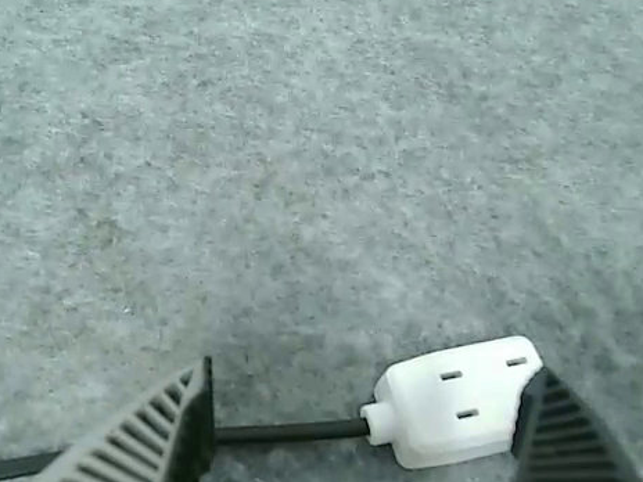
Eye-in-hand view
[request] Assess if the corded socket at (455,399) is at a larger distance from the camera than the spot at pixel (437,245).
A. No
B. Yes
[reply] A
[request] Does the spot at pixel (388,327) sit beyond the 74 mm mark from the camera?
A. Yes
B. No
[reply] A
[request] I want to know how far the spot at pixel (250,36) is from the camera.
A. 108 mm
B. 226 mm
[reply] B
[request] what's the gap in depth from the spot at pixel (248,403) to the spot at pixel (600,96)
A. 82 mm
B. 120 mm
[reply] A
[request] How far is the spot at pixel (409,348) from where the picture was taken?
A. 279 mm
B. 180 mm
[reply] B
